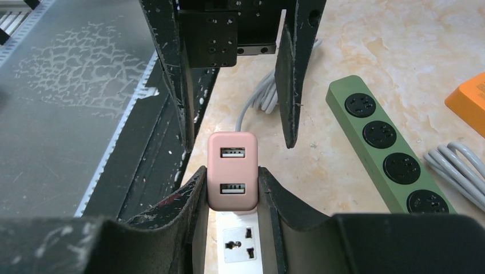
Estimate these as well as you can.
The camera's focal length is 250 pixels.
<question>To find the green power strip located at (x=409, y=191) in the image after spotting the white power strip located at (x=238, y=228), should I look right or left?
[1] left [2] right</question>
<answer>2</answer>
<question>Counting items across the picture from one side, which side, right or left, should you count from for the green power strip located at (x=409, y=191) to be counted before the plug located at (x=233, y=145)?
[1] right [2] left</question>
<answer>1</answer>
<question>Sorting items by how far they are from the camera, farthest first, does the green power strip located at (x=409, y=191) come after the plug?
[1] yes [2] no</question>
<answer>2</answer>
